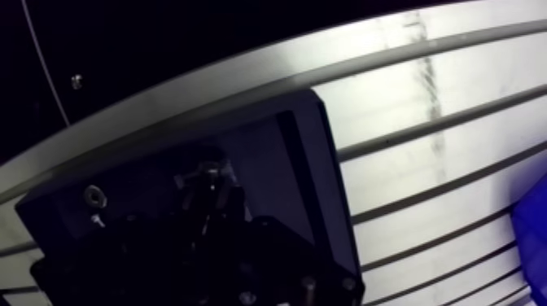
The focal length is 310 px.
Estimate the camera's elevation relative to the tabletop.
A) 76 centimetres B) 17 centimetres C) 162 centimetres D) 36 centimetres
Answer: B)
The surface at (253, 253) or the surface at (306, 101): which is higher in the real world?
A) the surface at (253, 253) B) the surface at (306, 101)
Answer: A)
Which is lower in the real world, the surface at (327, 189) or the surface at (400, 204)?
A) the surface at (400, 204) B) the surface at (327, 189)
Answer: A)
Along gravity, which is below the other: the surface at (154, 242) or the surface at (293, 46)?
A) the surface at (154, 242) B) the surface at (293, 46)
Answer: B)
